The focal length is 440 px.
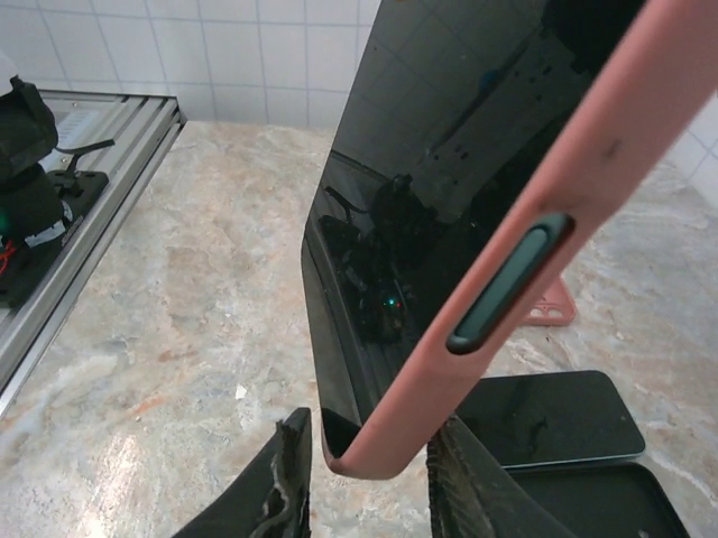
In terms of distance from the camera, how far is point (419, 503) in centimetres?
28.8

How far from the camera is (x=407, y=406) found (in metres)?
0.062

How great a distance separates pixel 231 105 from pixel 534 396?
1.945 ft

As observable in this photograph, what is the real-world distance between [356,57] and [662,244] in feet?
1.527

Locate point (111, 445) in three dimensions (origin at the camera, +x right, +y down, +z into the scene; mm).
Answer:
(-175, 122, 301)

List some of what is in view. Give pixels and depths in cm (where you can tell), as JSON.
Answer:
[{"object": "pink case", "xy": [527, 224], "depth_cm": 4.5}, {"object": "black screen", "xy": [449, 146]}]

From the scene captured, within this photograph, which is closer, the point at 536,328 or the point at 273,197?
the point at 536,328

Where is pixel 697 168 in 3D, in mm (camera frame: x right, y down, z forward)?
(459, -139, 597)

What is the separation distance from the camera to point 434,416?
65 millimetres

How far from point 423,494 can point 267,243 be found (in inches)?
10.96

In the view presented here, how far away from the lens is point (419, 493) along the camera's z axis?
0.956ft

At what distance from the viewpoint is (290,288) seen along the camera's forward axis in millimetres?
413

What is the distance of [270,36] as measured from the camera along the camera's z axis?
1.987ft

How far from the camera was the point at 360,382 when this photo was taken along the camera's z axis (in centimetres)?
7.5

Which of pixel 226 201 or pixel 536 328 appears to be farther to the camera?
pixel 226 201

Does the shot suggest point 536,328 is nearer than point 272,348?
No

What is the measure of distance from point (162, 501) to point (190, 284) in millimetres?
191

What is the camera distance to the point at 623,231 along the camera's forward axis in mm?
508
